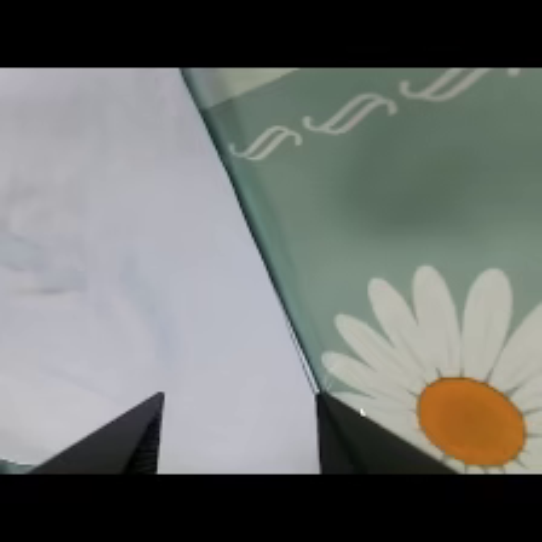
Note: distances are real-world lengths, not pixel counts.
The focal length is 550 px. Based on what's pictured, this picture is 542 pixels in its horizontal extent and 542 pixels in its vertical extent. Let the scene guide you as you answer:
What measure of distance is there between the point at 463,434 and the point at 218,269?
0.118m

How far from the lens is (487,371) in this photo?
191 mm

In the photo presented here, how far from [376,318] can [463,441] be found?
2.27 inches

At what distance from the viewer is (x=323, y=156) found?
0.190 metres

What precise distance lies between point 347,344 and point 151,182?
0.110 m

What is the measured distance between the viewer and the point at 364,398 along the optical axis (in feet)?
0.755

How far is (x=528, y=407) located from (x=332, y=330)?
7.3 centimetres

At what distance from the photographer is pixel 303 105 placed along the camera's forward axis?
18.6cm

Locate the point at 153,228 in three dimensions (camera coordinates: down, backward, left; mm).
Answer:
(-34, -256, 38)

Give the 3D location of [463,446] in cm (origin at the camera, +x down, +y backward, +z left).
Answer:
(5.5, -21.2, -8.7)

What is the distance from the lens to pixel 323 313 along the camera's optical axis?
22.2 cm

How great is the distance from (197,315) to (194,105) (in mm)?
96

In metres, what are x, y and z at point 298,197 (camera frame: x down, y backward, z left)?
(-0.038, -0.204, -0.023)

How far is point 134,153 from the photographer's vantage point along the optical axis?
0.802ft

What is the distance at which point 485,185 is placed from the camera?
0.163m

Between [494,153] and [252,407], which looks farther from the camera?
[252,407]

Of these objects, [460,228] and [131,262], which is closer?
[460,228]

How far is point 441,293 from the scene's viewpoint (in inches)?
7.40

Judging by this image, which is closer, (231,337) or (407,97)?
(407,97)

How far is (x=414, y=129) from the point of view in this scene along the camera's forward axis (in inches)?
6.59

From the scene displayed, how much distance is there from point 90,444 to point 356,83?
0.132 metres
